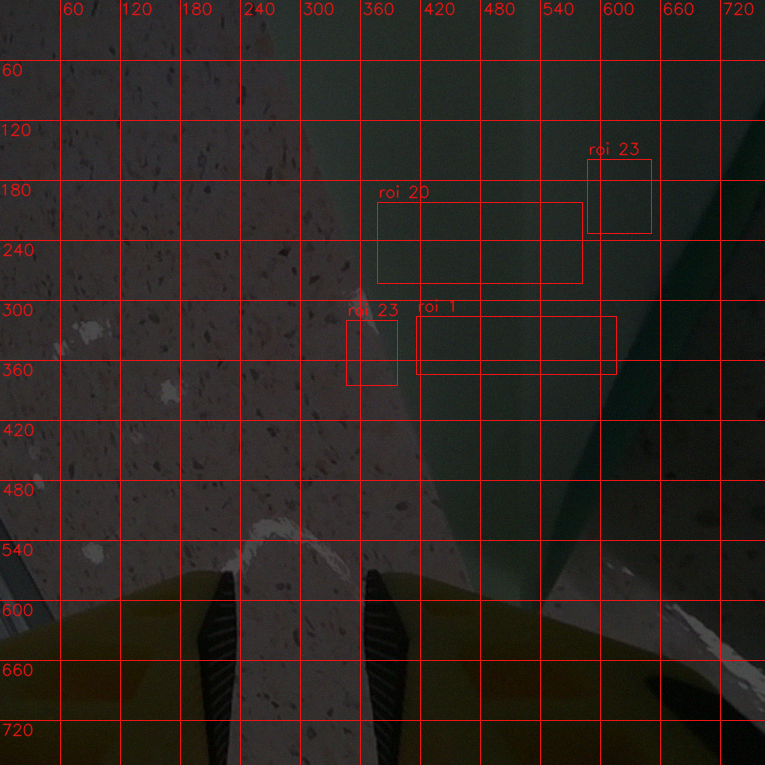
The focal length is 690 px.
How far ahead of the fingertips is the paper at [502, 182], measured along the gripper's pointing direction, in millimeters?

I'd say 34 mm.

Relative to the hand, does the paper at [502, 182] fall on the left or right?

Right!

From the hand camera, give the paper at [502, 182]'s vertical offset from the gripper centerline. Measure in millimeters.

Move 49 mm up.

